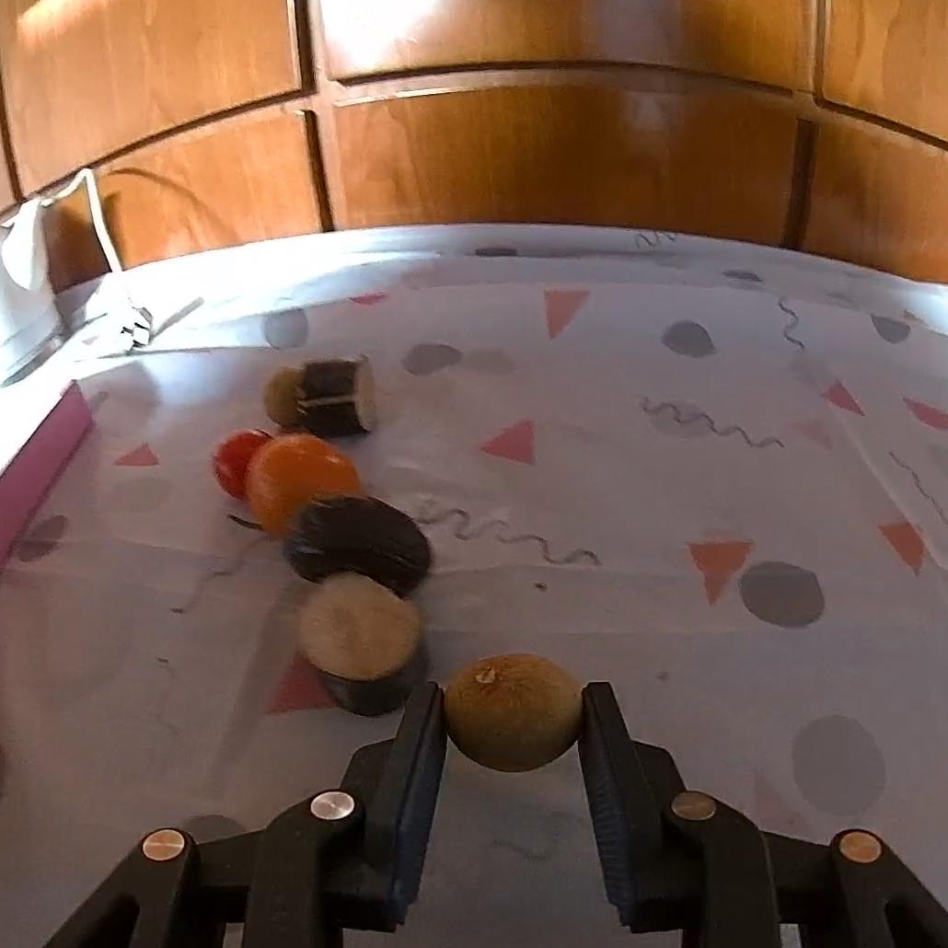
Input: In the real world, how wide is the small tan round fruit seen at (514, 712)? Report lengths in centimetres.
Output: 2.8 centimetres
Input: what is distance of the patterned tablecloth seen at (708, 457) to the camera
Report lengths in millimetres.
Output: 226 millimetres
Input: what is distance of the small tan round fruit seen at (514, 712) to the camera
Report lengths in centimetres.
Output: 10.7 centimetres
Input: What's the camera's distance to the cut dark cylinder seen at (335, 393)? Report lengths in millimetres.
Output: 221 millimetres
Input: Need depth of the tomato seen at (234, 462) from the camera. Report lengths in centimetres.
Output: 20.3 centimetres
